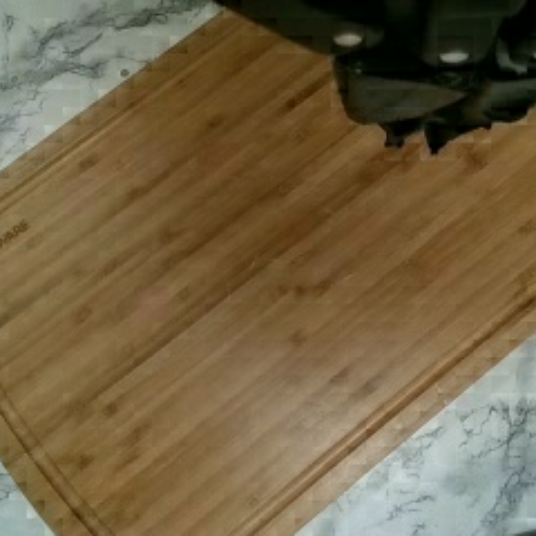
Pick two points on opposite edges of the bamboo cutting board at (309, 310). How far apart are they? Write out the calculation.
Physical size ≈ 29.6 cm
Edge pixels: (139, 73), (404, 442)
Size in the image = √((404 − 139)² + (442 − 73)²) = 454 px
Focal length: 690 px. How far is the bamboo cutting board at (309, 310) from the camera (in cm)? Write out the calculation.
Depth = focal length × physical size / size in the image = 690 × 29.6 / 454 = 45.0 cm
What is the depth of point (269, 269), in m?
0.43
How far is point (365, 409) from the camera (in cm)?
41.9
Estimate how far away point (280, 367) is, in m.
0.42
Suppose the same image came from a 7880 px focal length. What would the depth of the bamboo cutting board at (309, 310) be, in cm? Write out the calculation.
Depth = focal length × physical size / size in the image = 7880 × 29.6 / 454 = 513.8 cm
